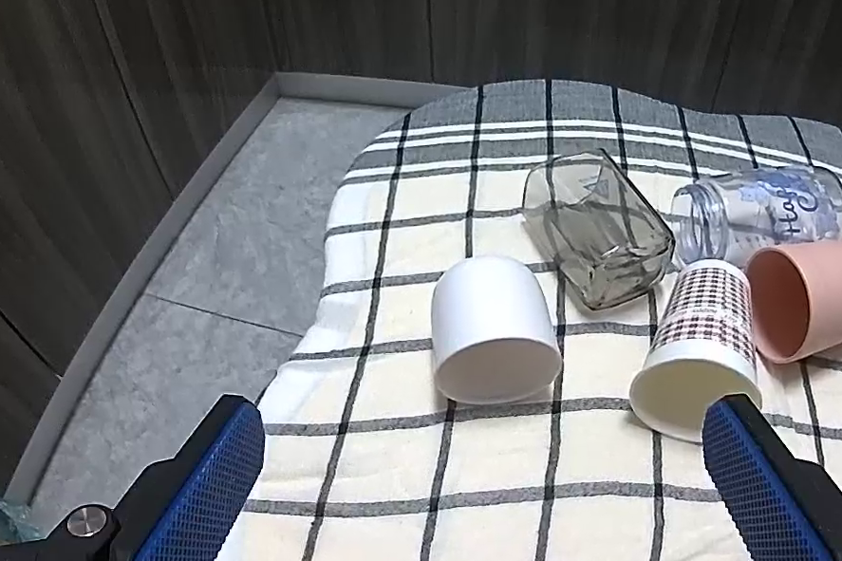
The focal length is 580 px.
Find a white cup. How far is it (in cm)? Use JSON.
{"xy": [495, 327], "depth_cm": 28.8}
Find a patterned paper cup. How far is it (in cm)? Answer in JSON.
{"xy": [698, 361], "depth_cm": 27.5}
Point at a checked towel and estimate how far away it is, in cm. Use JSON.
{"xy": [490, 546], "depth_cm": 27.4}
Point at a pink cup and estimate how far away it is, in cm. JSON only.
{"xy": [826, 297], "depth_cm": 30.3}
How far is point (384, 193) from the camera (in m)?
0.450
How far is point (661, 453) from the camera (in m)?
0.311
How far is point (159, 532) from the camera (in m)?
0.067
